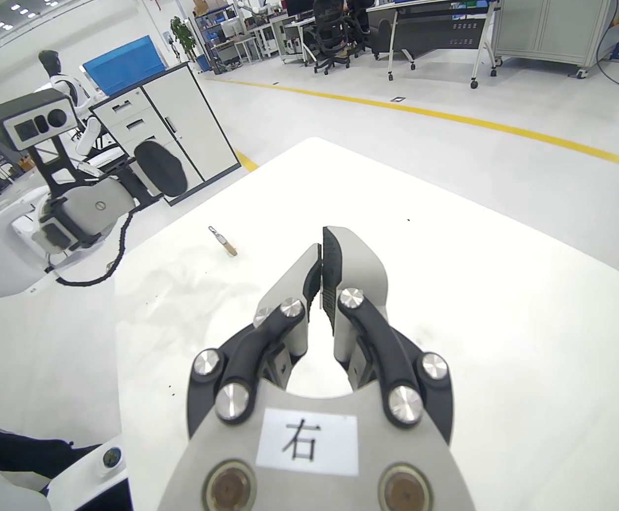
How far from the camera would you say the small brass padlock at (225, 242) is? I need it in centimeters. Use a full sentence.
The camera is separated from the small brass padlock at (225, 242) by 43.3 centimeters.

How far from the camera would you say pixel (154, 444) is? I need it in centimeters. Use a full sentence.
The camera is separated from pixel (154, 444) by 28.1 centimeters.

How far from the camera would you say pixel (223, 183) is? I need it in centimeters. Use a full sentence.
The camera is separated from pixel (223, 183) by 229.0 centimeters.

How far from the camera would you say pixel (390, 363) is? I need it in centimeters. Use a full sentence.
The camera is separated from pixel (390, 363) by 6.9 centimeters.

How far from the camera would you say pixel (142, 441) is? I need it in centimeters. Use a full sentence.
The camera is separated from pixel (142, 441) by 28.6 centimeters.

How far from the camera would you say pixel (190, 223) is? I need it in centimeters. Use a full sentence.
The camera is separated from pixel (190, 223) by 54.4 centimeters.

